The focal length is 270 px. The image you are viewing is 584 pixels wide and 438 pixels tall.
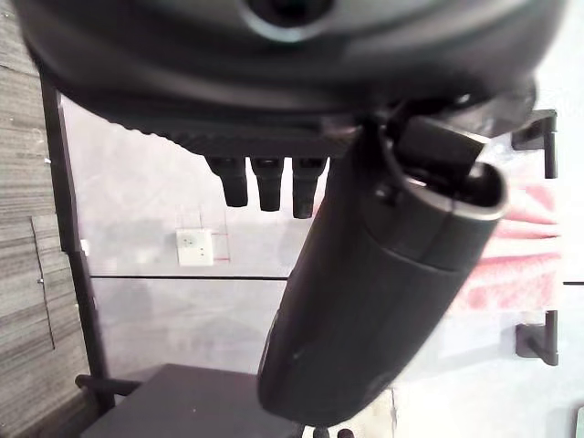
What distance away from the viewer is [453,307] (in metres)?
0.443

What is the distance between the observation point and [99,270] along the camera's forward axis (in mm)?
757

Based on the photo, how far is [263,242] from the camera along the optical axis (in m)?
0.598

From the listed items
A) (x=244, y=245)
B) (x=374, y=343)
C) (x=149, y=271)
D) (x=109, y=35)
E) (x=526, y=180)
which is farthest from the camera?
(x=149, y=271)

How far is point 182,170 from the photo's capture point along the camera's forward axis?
630 millimetres

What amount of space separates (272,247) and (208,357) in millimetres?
337

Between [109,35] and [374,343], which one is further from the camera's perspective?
[374,343]

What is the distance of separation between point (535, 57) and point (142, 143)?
74.3 cm

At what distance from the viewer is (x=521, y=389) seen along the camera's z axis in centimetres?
49.2

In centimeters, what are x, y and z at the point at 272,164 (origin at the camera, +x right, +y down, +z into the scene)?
(-1.0, -3.1, 13.3)

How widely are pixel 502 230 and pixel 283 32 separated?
46.6 cm

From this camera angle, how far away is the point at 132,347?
764 mm

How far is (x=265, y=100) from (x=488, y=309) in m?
0.510

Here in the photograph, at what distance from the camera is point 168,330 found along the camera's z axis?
0.717m

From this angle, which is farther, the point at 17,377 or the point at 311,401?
the point at 17,377

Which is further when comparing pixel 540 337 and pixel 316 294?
pixel 540 337

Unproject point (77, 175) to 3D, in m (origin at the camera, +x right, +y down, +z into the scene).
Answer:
(-0.567, -0.141, 0.729)

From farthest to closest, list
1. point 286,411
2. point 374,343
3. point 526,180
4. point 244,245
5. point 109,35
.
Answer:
point 244,245
point 526,180
point 286,411
point 374,343
point 109,35

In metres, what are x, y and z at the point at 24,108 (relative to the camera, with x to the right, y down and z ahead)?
(-0.651, -0.293, 0.663)

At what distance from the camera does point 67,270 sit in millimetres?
758

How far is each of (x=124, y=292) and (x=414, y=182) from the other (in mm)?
855

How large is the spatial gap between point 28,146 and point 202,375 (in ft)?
2.279

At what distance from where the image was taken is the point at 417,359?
0.537 metres
